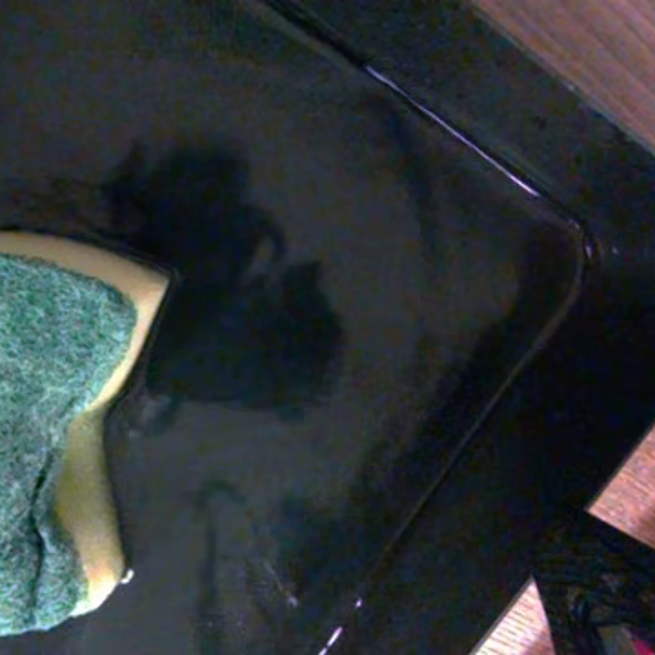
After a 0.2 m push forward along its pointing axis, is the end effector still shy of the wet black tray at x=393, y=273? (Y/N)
N
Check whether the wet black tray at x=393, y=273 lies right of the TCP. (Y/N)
Y
